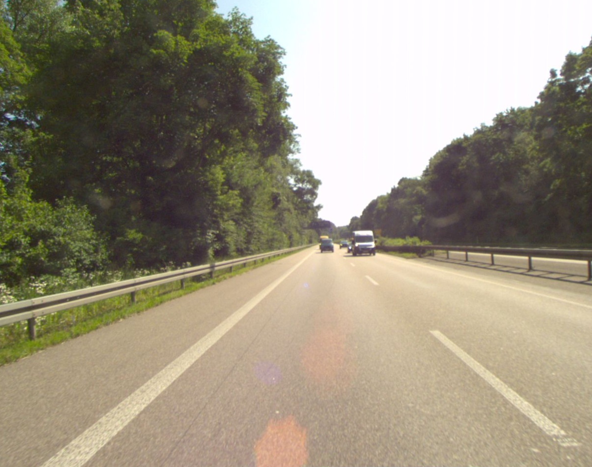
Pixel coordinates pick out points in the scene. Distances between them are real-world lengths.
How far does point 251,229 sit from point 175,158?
12.7 metres

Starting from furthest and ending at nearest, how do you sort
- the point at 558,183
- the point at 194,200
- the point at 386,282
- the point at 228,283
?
1. the point at 558,183
2. the point at 194,200
3. the point at 228,283
4. the point at 386,282

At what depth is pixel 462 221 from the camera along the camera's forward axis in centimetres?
7558

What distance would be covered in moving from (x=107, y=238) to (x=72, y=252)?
2990mm

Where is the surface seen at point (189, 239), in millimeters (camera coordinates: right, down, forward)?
(-4899, 312, 21369)

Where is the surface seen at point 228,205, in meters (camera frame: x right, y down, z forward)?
(-4.30, -1.80, 29.78)

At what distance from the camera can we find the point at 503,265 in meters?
20.1

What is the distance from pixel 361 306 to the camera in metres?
11.0

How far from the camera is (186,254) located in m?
20.6

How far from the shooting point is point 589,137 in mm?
36144

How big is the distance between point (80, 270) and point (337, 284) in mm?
8449

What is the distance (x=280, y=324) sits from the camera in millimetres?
9190

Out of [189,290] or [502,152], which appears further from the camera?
[502,152]

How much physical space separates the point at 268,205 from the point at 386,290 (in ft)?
92.9

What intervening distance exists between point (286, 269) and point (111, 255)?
1288 cm

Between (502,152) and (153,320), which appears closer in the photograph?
(153,320)

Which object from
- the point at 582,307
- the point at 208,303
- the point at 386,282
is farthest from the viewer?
the point at 386,282

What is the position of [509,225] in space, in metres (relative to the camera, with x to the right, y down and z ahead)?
(27.91, -1.00, 56.38)

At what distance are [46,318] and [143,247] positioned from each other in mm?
7858

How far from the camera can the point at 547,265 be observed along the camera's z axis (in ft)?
58.8

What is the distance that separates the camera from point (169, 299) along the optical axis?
13420mm

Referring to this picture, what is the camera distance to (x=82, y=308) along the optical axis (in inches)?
359

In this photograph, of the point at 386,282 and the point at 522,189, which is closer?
the point at 386,282
